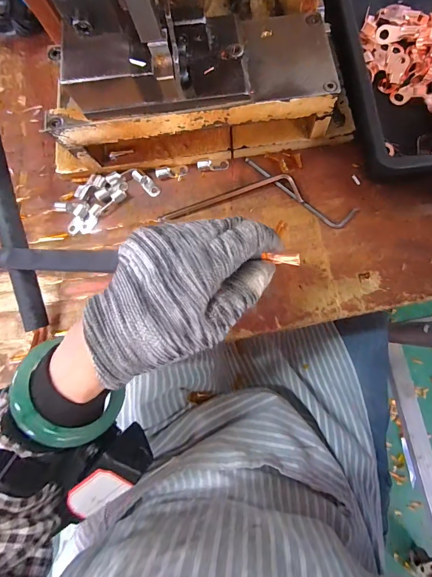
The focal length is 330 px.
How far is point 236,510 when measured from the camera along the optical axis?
0.913ft

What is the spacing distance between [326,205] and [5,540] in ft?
1.10

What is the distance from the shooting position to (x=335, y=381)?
461 millimetres

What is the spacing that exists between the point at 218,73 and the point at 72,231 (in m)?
0.21

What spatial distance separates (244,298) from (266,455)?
0.749ft

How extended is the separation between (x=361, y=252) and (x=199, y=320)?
19.3 cm

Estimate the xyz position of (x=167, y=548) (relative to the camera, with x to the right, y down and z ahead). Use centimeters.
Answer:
(-2.6, 14.9, 22.9)

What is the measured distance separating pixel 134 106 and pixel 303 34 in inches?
6.11

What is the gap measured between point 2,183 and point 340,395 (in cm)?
45.1

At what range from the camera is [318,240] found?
0.30 meters

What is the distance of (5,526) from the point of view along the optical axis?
0.776 feet

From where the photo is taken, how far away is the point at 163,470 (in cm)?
37.0

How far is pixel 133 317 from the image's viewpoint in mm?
188

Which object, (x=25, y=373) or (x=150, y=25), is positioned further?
(x=25, y=373)

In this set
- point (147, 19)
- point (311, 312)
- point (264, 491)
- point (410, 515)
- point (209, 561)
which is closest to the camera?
point (147, 19)

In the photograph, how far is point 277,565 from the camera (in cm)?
22.2

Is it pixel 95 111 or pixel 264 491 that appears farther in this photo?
pixel 264 491

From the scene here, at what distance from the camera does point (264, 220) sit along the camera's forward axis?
0.31m

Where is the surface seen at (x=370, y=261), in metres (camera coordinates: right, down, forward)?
(0.149, -0.028, 0.297)

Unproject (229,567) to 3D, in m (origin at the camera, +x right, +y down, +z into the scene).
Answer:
(0.010, 0.150, 0.212)

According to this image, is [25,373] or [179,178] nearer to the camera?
[25,373]

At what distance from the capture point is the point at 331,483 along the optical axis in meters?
0.36

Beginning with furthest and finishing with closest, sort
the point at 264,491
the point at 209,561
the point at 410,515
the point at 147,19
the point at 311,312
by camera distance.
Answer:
the point at 410,515, the point at 264,491, the point at 311,312, the point at 209,561, the point at 147,19
